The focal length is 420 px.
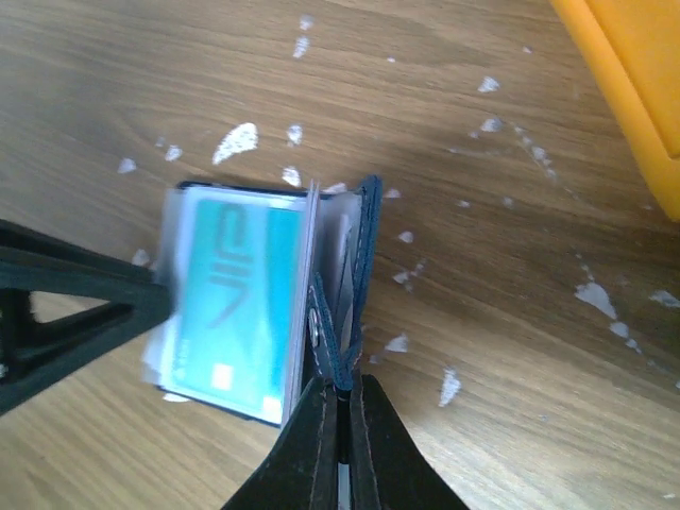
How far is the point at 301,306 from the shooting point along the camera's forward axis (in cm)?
16.4

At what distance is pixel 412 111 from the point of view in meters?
0.163

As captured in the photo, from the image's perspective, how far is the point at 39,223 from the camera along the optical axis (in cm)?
25.5

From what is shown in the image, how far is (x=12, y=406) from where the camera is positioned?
0.503 ft

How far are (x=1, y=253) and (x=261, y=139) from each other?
108mm

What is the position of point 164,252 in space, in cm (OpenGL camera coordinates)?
(-8.8, 0.2, -20.5)

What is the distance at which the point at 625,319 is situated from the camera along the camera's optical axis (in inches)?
5.23

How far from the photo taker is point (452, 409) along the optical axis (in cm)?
15.4

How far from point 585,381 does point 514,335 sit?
1.03 inches

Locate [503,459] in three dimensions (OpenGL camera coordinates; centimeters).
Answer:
(5.7, -7.2, -14.6)

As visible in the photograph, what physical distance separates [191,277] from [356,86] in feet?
0.362

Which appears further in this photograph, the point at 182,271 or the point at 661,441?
the point at 182,271

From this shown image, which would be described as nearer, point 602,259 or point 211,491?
point 602,259

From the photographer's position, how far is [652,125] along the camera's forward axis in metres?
0.104

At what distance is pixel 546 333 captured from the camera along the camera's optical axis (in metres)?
0.142

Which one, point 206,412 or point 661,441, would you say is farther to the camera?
point 206,412

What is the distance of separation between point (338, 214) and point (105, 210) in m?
0.150

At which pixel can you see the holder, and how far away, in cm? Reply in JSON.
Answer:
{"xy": [364, 228], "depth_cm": 13.0}
